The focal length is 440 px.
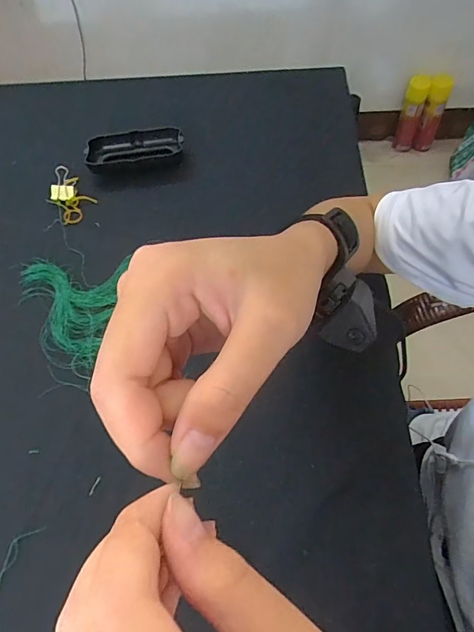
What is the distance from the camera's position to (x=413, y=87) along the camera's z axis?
1191 mm

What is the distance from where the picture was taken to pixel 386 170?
1394mm

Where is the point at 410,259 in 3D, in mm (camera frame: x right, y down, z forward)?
(133, -43, 336)

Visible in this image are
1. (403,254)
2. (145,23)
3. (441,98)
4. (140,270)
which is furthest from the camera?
(441,98)

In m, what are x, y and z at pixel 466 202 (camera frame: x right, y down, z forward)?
(0.154, -0.076, 0.294)

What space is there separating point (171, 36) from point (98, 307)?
98.0cm

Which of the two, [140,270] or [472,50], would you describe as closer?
[140,270]

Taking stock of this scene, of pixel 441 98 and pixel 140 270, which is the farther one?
pixel 441 98

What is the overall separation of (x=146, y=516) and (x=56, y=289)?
0.359 meters

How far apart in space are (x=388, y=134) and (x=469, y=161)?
0.250m

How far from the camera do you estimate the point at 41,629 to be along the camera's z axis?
0.288 m

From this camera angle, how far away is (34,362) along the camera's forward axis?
38.9 centimetres

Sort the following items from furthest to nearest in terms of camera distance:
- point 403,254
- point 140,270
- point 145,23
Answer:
point 145,23 → point 403,254 → point 140,270

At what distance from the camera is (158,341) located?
0.453ft

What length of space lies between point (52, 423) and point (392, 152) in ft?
4.357

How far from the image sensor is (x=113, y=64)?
1.181 m

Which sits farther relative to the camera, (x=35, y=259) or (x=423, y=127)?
(x=423, y=127)

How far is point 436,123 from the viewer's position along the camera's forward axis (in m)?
1.314

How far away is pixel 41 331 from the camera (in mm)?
407

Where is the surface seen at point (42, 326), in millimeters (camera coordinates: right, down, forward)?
(-182, 10, 409)

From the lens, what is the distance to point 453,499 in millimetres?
371

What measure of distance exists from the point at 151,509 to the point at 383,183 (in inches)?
58.46

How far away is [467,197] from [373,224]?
0.234ft
